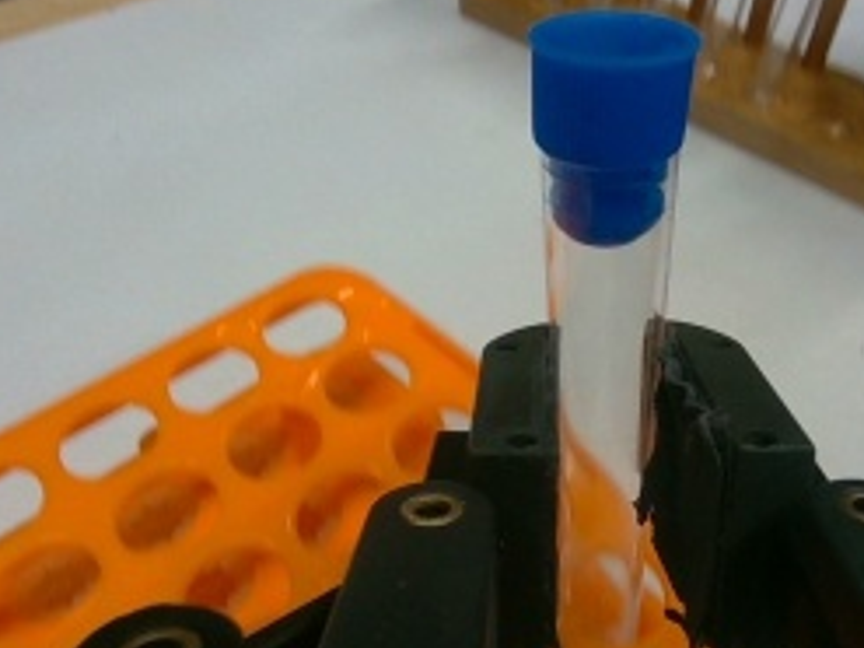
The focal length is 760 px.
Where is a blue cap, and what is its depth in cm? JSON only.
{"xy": [613, 85], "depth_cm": 6.2}
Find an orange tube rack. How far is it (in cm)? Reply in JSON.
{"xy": [145, 471], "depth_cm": 14.2}
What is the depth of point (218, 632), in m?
0.06
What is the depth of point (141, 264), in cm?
25.1
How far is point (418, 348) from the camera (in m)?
0.17
